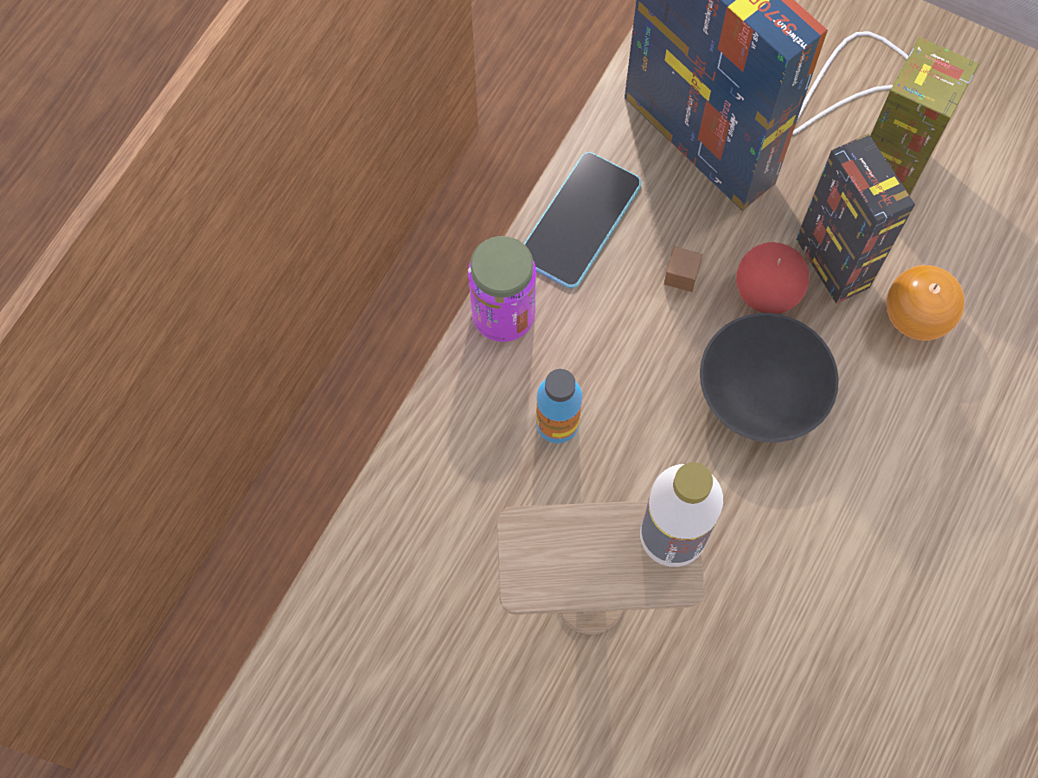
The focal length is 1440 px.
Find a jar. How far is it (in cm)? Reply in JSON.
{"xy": [502, 288], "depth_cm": 142.6}
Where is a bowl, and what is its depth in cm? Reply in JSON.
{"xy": [769, 377], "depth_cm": 152.6}
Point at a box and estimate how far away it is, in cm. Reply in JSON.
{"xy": [854, 218], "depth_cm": 142.2}
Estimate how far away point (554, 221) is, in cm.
158.6
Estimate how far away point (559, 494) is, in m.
1.486
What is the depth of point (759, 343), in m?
1.529
